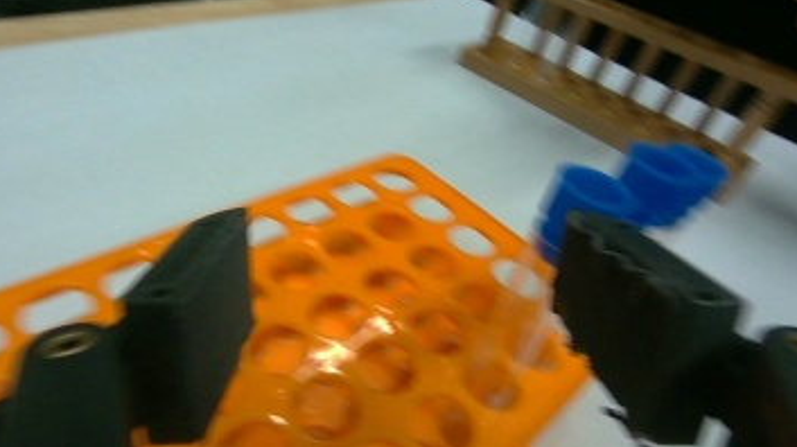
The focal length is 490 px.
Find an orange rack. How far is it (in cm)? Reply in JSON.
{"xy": [393, 400], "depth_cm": 13.6}
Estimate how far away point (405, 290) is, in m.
0.17
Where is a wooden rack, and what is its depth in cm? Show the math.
Position in the image: (599, 109)
Edge pixels: (490, 25), (759, 131)
Apparent size = sqrt((759 - 490)**2 + (131 - 25)**2) = 289 px
Real size ~ 21.6 cm
Distance from the camera = focal length * real size / apparent size = 490 * 21.6 / 289 = 36.6 cm
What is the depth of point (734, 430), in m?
0.06
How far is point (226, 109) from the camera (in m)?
0.33
